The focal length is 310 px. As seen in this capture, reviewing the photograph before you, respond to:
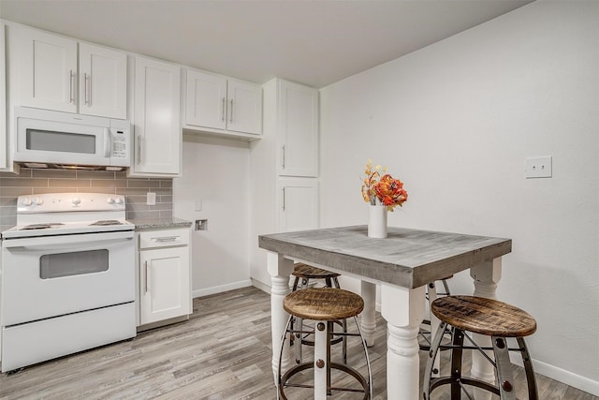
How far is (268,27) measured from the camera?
7.39 feet

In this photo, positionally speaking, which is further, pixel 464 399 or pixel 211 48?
pixel 211 48

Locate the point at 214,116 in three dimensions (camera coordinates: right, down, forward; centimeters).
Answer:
(-85, -83, 305)

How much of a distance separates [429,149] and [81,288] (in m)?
2.83

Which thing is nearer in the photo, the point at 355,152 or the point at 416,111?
the point at 416,111

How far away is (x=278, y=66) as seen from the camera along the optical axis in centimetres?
294

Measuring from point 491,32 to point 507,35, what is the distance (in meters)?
0.11

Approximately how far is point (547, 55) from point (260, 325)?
282cm

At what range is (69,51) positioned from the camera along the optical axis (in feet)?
7.60

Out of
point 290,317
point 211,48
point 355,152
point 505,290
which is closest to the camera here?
point 290,317

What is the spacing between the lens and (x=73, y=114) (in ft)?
7.50

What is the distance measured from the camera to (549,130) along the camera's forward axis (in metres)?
1.89

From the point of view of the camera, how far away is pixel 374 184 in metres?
1.75

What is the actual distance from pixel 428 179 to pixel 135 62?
2665mm

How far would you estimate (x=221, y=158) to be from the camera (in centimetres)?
347

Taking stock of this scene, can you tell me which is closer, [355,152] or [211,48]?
[211,48]

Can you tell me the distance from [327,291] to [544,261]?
56.4 inches

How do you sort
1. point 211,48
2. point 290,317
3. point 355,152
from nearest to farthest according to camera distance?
point 290,317 → point 211,48 → point 355,152

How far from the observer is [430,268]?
1.14m

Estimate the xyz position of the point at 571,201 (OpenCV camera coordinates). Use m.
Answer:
(1.62, 0.01, 1.82)

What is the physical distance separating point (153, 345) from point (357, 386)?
4.99 feet

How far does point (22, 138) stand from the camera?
6.90ft

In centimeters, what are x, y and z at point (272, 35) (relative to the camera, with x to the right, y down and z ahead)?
(-21, -127, 236)
